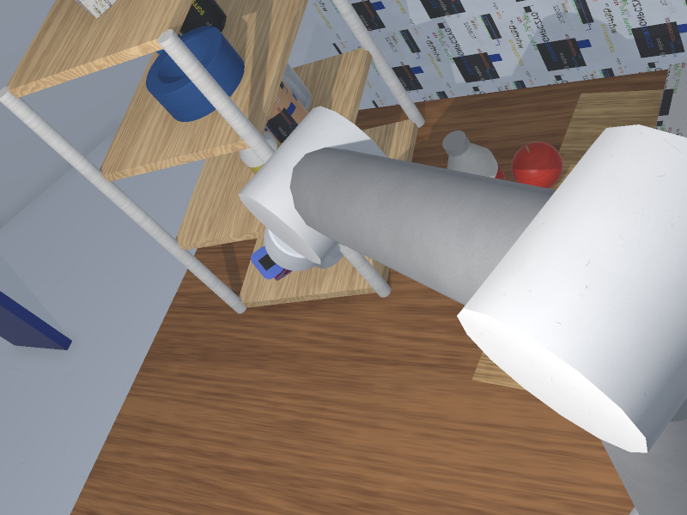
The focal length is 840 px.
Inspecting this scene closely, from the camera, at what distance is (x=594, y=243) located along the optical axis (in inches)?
12.48

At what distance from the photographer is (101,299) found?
2.780 metres

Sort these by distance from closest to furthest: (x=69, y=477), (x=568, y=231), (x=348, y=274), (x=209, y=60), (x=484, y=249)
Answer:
(x=568, y=231)
(x=484, y=249)
(x=209, y=60)
(x=348, y=274)
(x=69, y=477)

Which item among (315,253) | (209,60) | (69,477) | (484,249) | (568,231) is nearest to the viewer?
(568,231)

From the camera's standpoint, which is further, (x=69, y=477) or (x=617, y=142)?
(x=69, y=477)

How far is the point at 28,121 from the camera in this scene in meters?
0.966

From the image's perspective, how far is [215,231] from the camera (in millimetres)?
1123

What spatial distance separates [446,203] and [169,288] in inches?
89.52

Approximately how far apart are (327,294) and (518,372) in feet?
2.669

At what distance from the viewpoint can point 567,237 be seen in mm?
325

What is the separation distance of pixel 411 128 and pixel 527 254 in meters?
0.973

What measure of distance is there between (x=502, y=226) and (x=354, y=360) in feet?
2.399

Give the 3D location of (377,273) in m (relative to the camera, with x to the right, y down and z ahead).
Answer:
(0.045, 0.021, 1.108)

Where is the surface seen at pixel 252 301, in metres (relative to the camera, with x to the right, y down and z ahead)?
(-0.135, 0.065, 1.242)

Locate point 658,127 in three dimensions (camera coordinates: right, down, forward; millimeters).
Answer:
(384, -159, 1026)

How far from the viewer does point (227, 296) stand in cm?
122.9

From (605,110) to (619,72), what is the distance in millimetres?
479

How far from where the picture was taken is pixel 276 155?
0.707 meters

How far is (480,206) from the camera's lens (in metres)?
0.412

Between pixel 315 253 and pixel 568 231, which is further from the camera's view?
pixel 315 253

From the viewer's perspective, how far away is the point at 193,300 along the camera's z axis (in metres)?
1.331

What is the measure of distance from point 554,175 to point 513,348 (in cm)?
76.4

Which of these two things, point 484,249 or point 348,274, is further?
point 348,274
